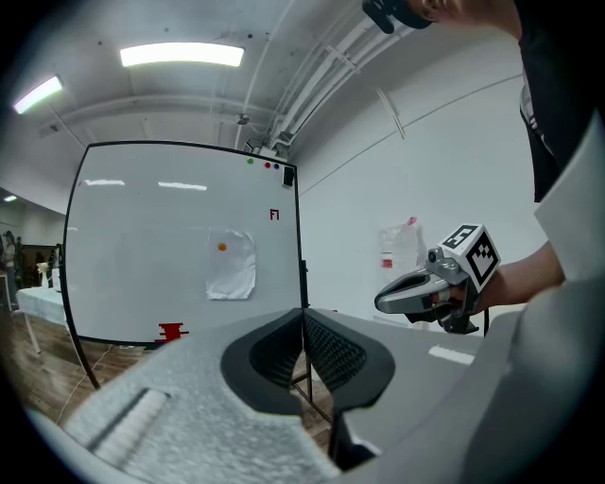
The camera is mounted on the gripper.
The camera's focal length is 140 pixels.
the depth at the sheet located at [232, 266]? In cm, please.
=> Approx. 58.2 centimeters
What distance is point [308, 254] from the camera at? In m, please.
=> Approx. 2.116 meters
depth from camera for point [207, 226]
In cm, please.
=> Approx. 54.5 centimeters
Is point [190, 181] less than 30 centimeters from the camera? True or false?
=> False
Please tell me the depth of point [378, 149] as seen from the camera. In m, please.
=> Approx. 1.144 meters
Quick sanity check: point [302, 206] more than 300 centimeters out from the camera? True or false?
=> False
